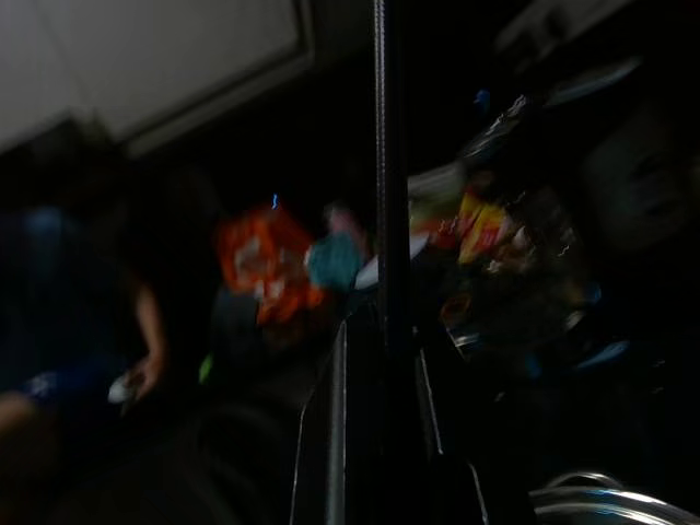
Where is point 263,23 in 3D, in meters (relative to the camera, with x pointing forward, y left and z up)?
(0.922, 0.184, 0.481)

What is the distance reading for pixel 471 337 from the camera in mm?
570

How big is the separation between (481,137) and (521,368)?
24.6cm

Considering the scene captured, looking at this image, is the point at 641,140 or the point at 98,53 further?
the point at 98,53

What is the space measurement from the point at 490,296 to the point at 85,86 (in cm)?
103.3

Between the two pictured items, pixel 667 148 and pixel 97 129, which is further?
pixel 97 129

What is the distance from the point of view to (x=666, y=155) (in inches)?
16.64

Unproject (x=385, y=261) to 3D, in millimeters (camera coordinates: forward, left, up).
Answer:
(92, -7, -1)

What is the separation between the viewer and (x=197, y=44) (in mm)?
962

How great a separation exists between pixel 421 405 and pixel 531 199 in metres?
0.407

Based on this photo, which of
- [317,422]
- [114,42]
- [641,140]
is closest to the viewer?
[317,422]

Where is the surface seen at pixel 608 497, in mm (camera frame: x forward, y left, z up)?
(253, -147, -138)

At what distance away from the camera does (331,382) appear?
7.6cm

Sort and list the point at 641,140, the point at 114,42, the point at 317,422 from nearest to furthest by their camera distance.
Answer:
the point at 317,422 < the point at 641,140 < the point at 114,42

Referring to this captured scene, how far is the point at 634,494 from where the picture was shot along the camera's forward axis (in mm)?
247

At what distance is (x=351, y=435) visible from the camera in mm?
66

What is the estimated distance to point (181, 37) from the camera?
3.094 ft

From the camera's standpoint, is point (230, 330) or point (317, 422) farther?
point (230, 330)

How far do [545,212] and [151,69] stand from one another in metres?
0.950

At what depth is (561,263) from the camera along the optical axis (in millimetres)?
460

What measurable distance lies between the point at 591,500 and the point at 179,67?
1092 millimetres

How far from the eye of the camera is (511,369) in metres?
0.482

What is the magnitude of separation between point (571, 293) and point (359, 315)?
17.40 inches
